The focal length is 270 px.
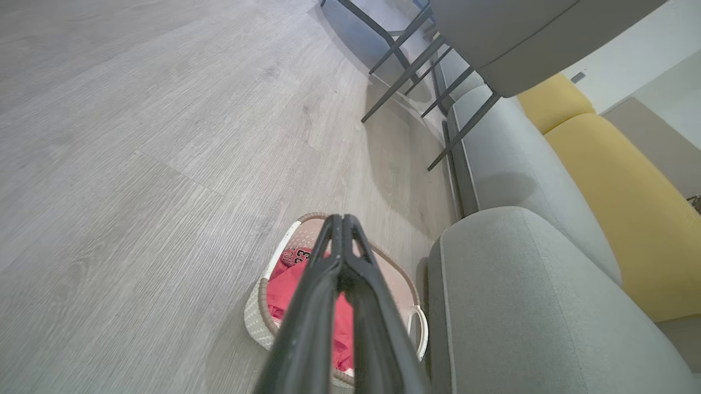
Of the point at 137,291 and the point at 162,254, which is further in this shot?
the point at 162,254

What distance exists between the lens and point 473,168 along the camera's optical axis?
3.931 ft

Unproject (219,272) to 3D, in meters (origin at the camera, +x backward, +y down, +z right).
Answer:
(-0.478, 0.156, -0.233)

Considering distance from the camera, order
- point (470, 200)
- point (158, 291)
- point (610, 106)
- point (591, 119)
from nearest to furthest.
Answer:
point (158, 291) < point (470, 200) < point (591, 119) < point (610, 106)

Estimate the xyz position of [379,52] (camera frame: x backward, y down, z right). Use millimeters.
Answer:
(-1657, -834, 190)

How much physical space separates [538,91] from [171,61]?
7.399 ft

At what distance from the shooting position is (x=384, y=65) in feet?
5.160

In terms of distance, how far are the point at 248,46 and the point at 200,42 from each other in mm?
170

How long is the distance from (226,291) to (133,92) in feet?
1.585

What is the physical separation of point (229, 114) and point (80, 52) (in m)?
0.321

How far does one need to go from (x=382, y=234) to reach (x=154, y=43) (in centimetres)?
80.5

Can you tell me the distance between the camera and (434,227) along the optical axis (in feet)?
3.212

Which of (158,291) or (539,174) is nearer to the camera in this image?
(158,291)

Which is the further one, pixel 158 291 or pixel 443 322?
pixel 443 322

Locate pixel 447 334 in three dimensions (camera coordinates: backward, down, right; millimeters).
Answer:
(-569, 322, 214)

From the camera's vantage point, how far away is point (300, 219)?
0.469 meters

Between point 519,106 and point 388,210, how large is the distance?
64.21 inches

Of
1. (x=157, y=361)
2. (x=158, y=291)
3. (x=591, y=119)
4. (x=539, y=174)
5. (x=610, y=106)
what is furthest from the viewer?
(x=610, y=106)

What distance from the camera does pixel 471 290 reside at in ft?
1.923

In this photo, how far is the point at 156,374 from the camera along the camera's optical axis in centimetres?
35.4

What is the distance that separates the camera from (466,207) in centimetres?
109.9

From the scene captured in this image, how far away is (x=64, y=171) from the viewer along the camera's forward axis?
0.423 metres

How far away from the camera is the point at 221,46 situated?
2.696 ft
